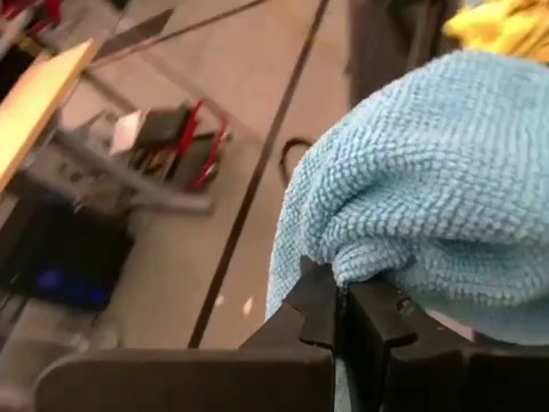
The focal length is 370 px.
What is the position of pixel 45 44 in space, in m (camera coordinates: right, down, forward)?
(-1.280, -0.908, 2.185)

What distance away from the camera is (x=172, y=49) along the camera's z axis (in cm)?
336.0

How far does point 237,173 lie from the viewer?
2.007 meters

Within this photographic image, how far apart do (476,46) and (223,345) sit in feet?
4.730

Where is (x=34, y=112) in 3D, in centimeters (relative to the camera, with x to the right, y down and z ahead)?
(-87.1, -34.0, 142.4)

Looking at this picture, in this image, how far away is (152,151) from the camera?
211.0 centimetres

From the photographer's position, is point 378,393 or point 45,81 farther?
point 45,81

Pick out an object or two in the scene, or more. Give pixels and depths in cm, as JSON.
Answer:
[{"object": "teal-blue towel", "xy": [361, 262], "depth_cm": 8.6}]

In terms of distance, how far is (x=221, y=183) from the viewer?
2.048 m

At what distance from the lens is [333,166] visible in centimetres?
8.9

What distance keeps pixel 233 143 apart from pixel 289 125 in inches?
15.13

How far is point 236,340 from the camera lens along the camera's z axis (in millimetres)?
1517

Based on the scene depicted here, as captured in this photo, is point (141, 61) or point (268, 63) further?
point (141, 61)

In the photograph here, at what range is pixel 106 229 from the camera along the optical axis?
2189 mm

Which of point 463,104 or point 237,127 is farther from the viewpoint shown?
point 237,127

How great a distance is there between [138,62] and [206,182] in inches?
85.76

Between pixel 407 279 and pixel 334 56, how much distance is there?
2078 mm

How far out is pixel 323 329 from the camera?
0.204 ft
